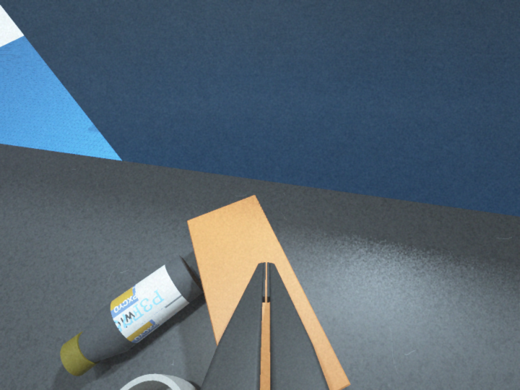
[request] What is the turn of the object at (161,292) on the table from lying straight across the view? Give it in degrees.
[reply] 38°
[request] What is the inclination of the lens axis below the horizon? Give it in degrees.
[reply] 52°
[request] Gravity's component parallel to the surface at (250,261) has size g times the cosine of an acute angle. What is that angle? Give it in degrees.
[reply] 90°
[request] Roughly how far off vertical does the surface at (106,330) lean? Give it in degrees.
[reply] 69°
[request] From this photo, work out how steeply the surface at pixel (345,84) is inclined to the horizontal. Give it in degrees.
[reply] 90°
